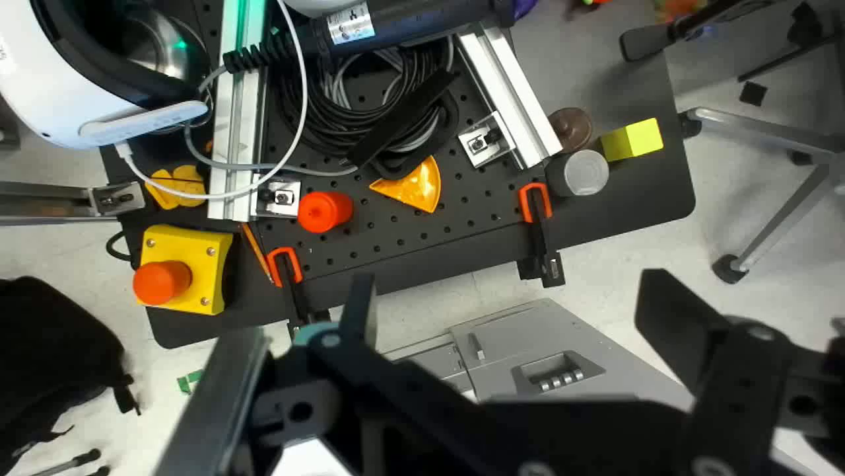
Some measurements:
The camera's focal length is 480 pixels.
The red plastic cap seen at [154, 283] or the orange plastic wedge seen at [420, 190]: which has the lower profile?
orange plastic wedge
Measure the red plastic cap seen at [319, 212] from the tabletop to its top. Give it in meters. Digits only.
0.063
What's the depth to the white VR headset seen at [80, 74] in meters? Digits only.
0.354
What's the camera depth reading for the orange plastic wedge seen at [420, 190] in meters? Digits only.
0.493
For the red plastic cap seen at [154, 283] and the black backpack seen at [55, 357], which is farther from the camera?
black backpack
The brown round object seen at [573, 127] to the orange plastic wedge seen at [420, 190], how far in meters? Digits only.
0.165
